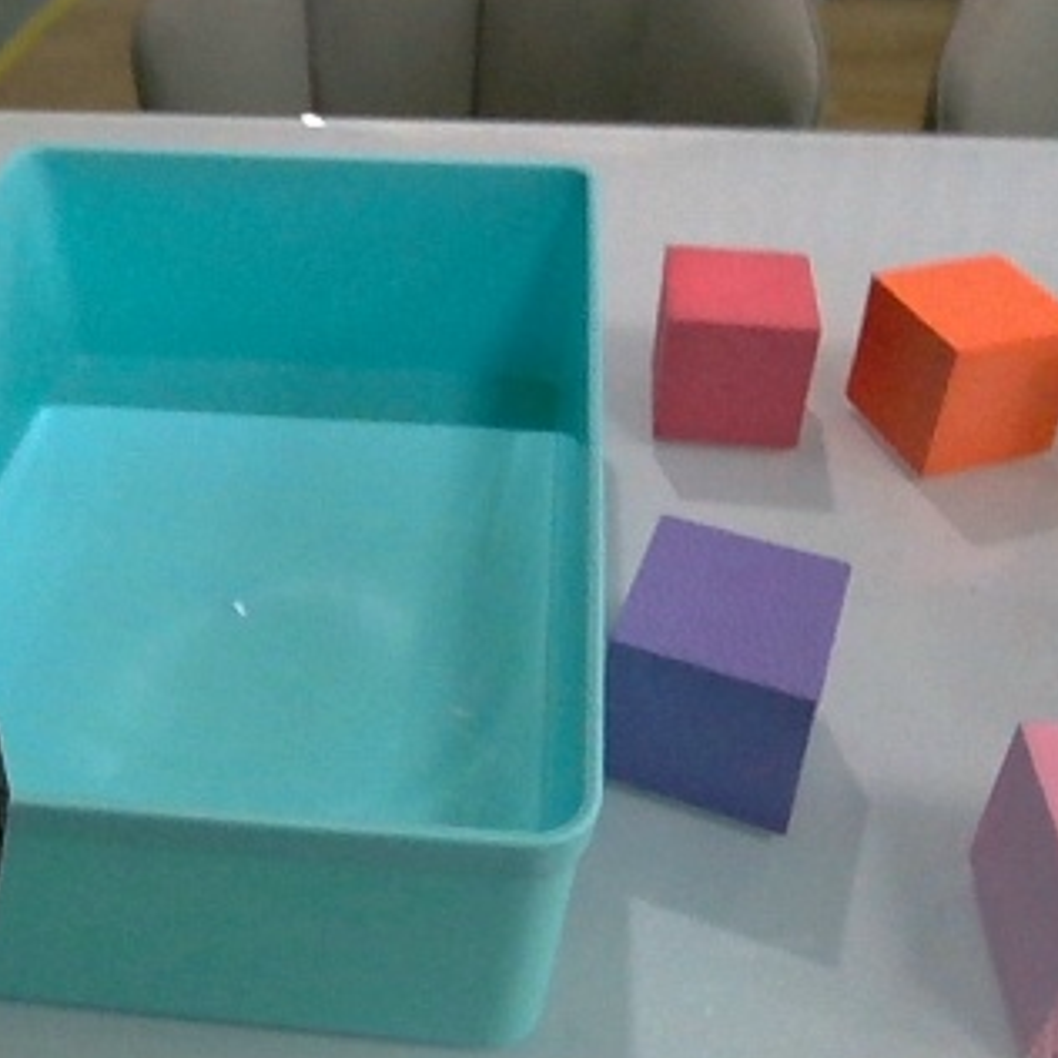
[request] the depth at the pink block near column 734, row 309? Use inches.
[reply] 20.2 inches
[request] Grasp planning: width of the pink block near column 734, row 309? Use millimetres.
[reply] 59 millimetres
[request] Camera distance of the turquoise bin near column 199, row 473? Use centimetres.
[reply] 53.3 centimetres
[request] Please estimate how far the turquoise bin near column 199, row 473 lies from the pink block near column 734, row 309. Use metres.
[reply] 0.219 metres
